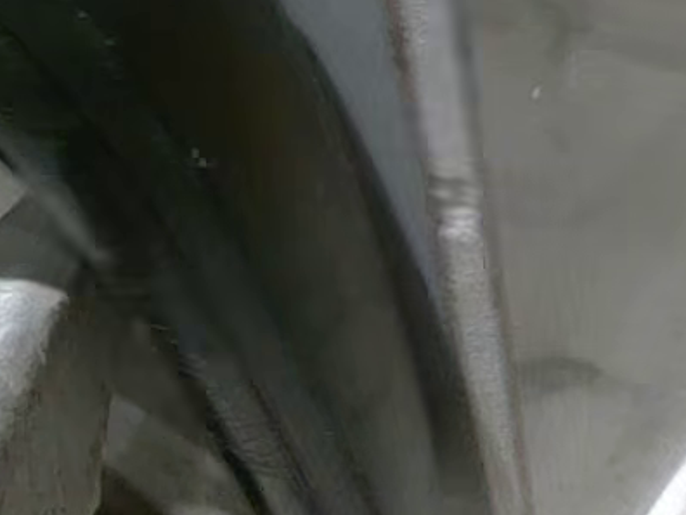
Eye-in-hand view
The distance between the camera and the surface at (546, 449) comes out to 16.3cm.
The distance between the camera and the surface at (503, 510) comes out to 16.3cm.
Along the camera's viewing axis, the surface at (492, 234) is 12.5cm out.
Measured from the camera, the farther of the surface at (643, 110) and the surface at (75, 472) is the surface at (643, 110).
